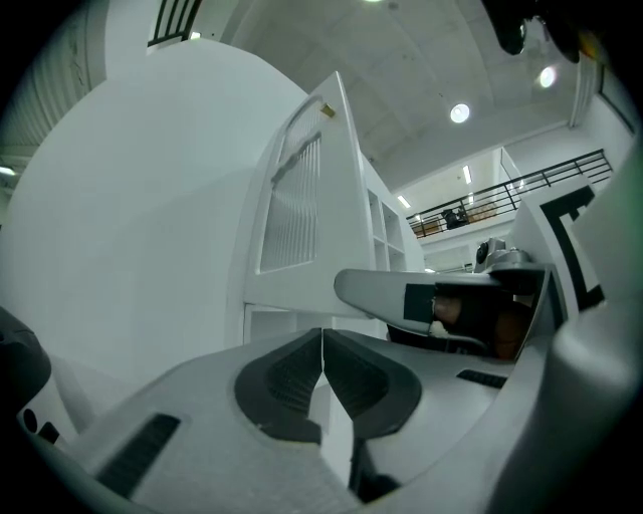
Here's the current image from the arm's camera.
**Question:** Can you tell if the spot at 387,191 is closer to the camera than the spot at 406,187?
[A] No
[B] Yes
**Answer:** B

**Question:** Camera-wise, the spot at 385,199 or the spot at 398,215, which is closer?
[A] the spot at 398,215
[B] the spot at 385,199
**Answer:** A

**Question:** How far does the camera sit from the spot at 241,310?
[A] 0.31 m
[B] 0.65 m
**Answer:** A

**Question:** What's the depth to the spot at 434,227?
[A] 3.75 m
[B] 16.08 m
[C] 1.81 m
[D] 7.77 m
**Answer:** A

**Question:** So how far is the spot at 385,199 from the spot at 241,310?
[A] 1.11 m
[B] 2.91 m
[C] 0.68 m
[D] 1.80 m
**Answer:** D

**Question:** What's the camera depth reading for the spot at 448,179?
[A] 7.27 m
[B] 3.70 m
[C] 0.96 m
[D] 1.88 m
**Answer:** B

